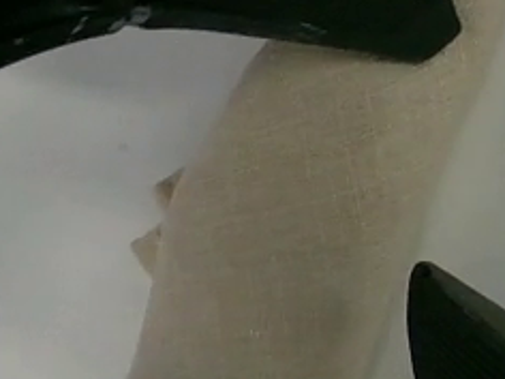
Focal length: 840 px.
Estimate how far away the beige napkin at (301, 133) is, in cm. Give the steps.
Physical size ≈ 5.0 cm
Endpoints: (225, 105), (437, 185)
Size in pixels = √((437 − 225)² + (185 − 105)²) = 227 px
Depth = focal length × physical size / size in pixels = 840 × 5.0 / 227 = 18.5 cm
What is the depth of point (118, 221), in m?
0.252
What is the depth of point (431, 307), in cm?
13.3
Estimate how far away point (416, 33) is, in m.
0.170
